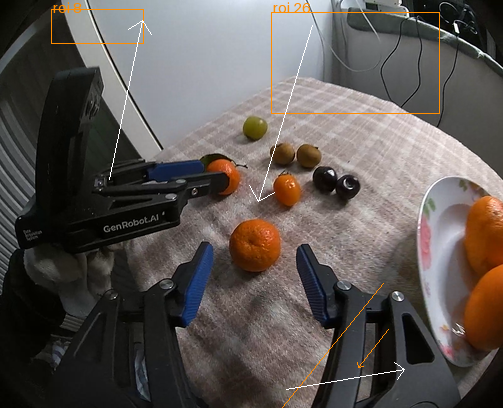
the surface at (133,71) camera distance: 21.6 centimeters.
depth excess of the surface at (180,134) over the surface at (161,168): 17.0 centimeters.
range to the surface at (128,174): 15.2 centimeters.
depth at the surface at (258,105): 32.5 centimeters.
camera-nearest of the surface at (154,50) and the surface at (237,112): The surface at (154,50).
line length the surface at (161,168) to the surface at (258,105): 23.2 centimeters.
